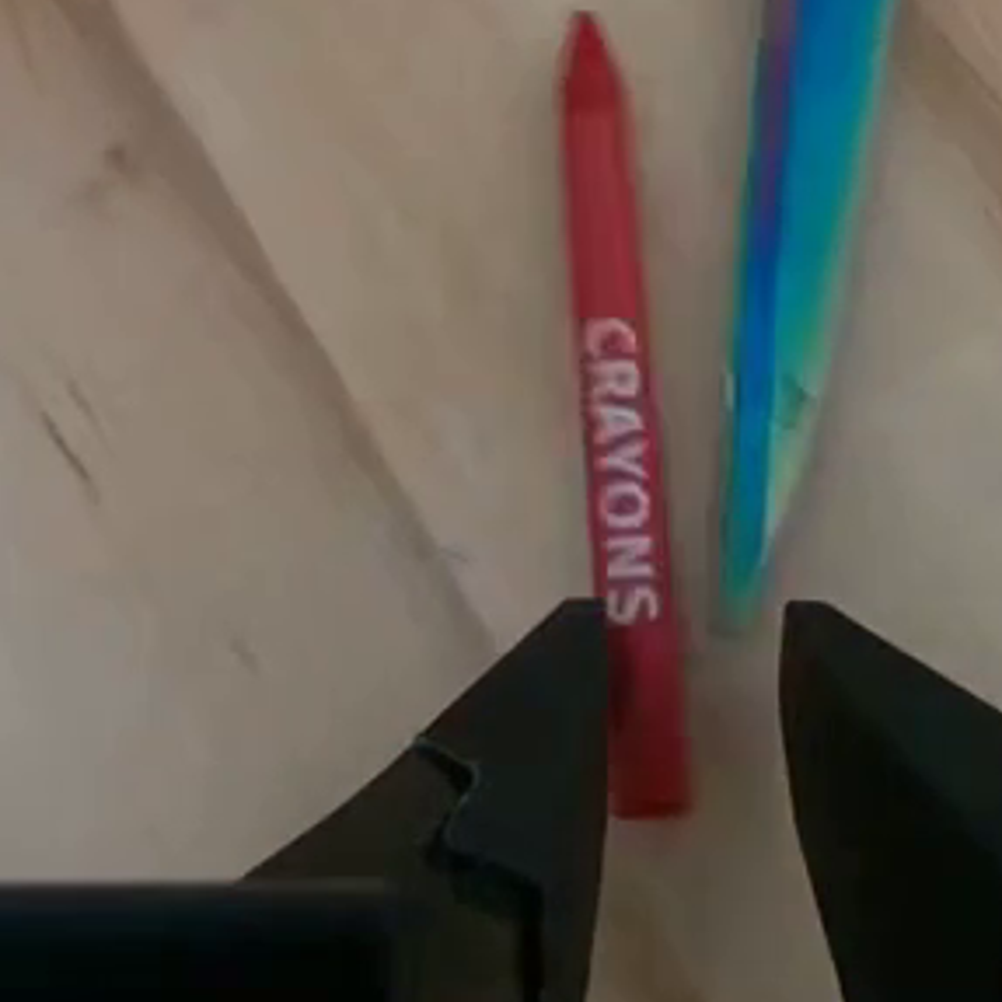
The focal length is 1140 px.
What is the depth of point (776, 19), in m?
0.124
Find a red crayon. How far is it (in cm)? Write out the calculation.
Pixel: (616, 480)
Edge pixels: (589, 14), (654, 818)
Apparent span = sqrt((654 - 589)^2 + (818 - 14)^2) = 807 px
Physical span: about 8.9 cm
Distance from the camera = focal length * physical span / apparent span = 1140 * 8.9 / 807 = 12.6 cm
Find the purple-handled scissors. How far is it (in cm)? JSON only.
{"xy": [811, 200], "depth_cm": 11.8}
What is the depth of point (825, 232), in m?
0.117
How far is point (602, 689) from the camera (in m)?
0.087
